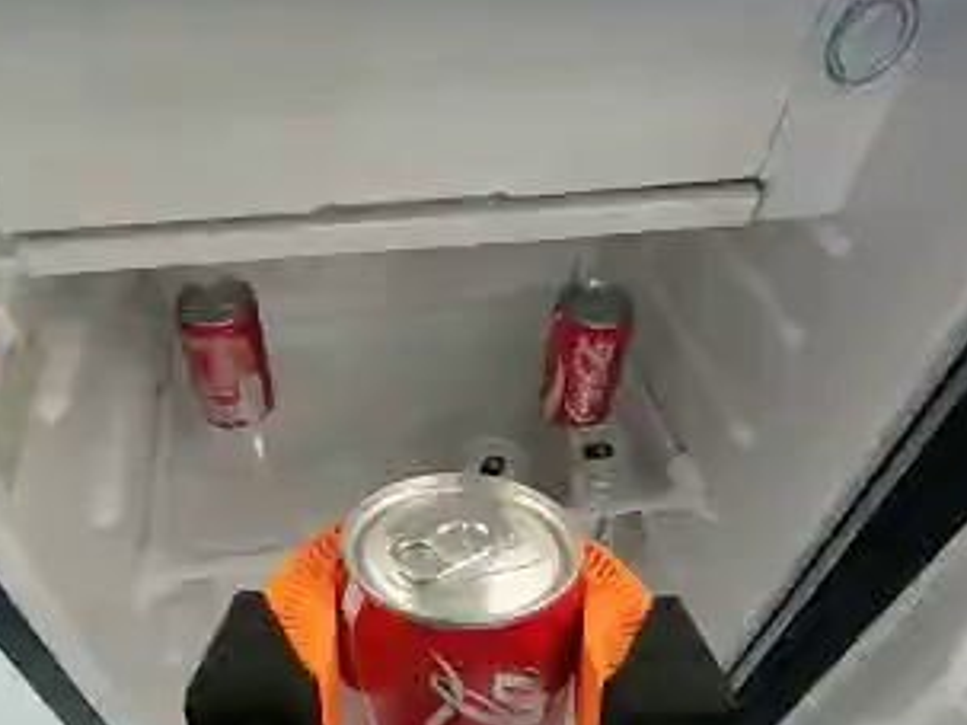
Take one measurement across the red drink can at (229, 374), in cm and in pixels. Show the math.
True size ~ 10.8 cm
Edges: (209, 283), (241, 427)
Apparent size = sqrt((241 - 209)**2 + (427 - 283)**2) = 148 px
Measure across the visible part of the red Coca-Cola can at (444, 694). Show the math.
True size ~ 4.3 cm
Edges: (361, 697), (562, 690)
Apparent size = sqrt((562 - 361)**2 + (697 - 690)**2) = 201 px
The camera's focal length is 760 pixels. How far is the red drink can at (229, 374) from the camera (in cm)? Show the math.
Distance from the camera = focal length * true size / apparent size = 760 * 10.8 / 148 = 55.5 cm
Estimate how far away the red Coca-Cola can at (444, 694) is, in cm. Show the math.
Distance from the camera = focal length * true size / apparent size = 760 * 4.3 / 201 = 16.3 cm
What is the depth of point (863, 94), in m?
0.335
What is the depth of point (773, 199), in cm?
37.1
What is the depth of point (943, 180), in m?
0.322
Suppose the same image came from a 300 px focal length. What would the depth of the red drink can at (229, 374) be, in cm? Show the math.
Distance from the camera = focal length * true size / apparent size = 300 * 10.8 / 148 = 21.9 cm
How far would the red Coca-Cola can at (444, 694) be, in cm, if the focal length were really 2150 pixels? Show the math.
Distance from the camera = focal length * true size / apparent size = 2150 * 4.3 / 201 = 46.0 cm
